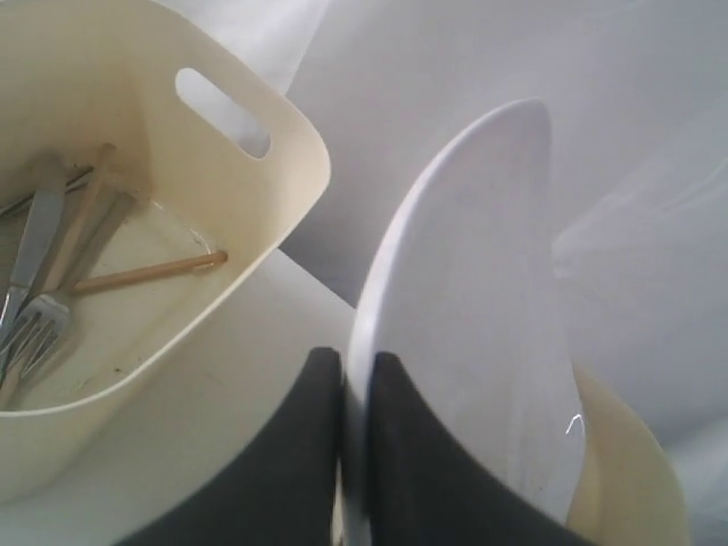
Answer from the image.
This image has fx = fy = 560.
| the fork seen at (40, 324) / the knife seen at (33, 243) distance | 61 millimeters |
| the fork seen at (40, 324) camera depth | 347 millimeters |
| sensor-to-knife seen at (33, 243) distance | 375 millimeters |
| camera proximity the chopstick seen at (149, 270) vs the spot at (329, 452) | the spot at (329, 452) |
| the spot at (714, 493)/the spot at (150, 299) farther from lens | the spot at (714, 493) |
| deeper of the spot at (63, 330) and the spot at (568, 232) | the spot at (568, 232) |
| the spot at (197, 242) distance from lens | 440 millimeters |
